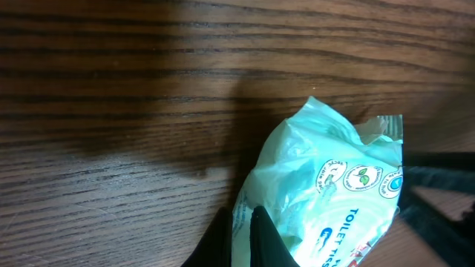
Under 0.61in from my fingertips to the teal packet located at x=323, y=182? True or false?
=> False
